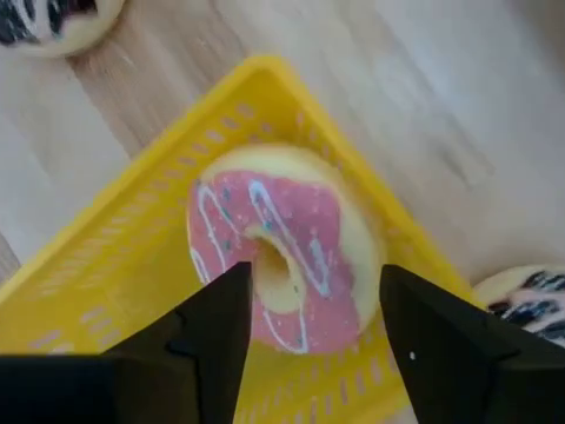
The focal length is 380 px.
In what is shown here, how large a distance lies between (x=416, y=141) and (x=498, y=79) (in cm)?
4.0

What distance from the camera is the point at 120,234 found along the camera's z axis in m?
0.158

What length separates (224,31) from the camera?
0.176 metres

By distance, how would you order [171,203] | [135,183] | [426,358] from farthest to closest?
[171,203] > [135,183] > [426,358]

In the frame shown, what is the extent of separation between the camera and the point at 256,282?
5.37 inches

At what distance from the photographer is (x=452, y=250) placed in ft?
0.540

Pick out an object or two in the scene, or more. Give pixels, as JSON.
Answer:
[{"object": "pink donut", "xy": [280, 264]}]

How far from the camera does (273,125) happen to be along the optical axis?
5.22 inches

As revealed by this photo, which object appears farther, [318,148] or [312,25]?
[312,25]

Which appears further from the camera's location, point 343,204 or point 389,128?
point 389,128

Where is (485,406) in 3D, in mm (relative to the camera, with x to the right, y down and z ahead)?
(32, 31, 60)

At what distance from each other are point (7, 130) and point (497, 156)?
24.1cm

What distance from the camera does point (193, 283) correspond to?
0.612ft

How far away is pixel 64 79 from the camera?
194mm

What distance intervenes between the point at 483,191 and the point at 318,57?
9.2 cm

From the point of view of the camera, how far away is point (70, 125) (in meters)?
0.195

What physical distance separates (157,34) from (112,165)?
0.221ft

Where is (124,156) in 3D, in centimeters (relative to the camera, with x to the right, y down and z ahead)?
(-7.9, -2.8, 19.0)
